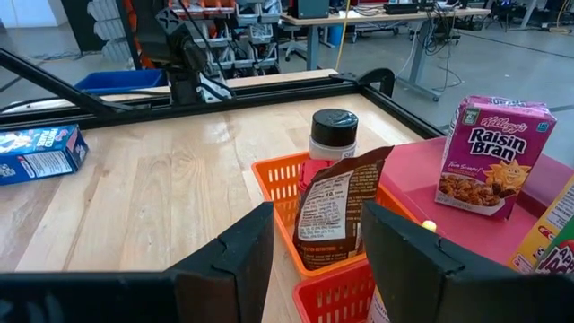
Q: What's the camera's distance to the dark-capped jar located at (333,135), in millimeters?
A: The distance between the camera and the dark-capped jar located at (333,135) comes out to 267 mm.
Q: depth from camera for the cereal box located at (492,156)
Answer in millimeters.
A: Relative to the camera, the cereal box located at (492,156) sits at a depth of 286 mm.
Q: What distance is point (286,273) from the camera at, in millimeters?
A: In camera coordinates, point (286,273) has a depth of 269 mm.
Q: Report the point-to-point distance between the brown packet located at (329,211) and the dark-capped jar located at (333,135). Answer in millimeters.
A: A string stretched from the brown packet located at (329,211) to the dark-capped jar located at (333,135) would measure 75 mm.
Q: How much more depth does the pink tray located at (421,184) have than point (321,150), in millimeters?
A: Behind point (321,150), at a greater camera distance, sits the pink tray located at (421,184), by 87 mm.
Q: Depth estimate for the brown packet located at (329,211), please. Answer in millimeters.
A: The camera is separated from the brown packet located at (329,211) by 228 mm.
